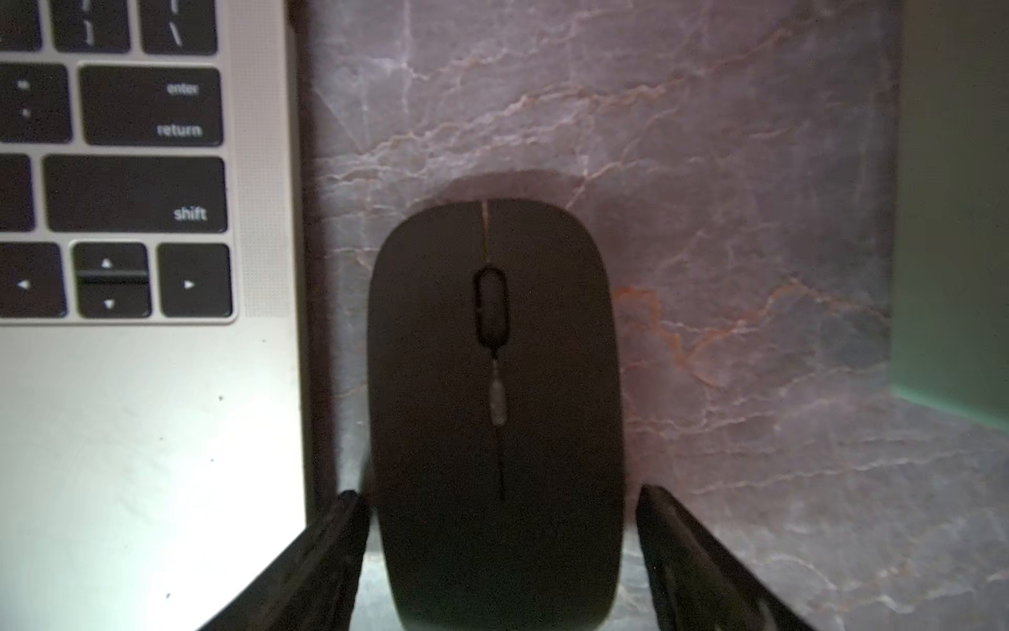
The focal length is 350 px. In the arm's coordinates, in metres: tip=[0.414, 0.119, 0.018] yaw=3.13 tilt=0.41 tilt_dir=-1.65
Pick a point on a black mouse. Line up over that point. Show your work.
Black mouse: pixel (492, 356)
Where the gripper would land: (500, 504)
Offset right in the image ≈ -0.002 m
Offset up in the image ≈ 0.042 m
Image right, in the arm's axes = (cos(yaw), sin(yaw)) = (cos(3.13), sin(3.13)) = (-1.000, 0.012)
Image up, in the arm's axes = (-sin(yaw), cos(yaw)) = (-0.012, -1.000)
Move = offset right · image right + offset up · image up = -0.002 · (-1.000, 0.012) + 0.042 · (-0.012, -1.000) = (0.001, -0.042) m
New position = tip + move = (0.414, 0.119) + (0.001, -0.042) = (0.415, 0.077) m
Distance to move = √(0.001² + (-0.042)²) = 0.042 m
Lined up already (within 0.02 m)? 0.042 ≥ 0.02, so no
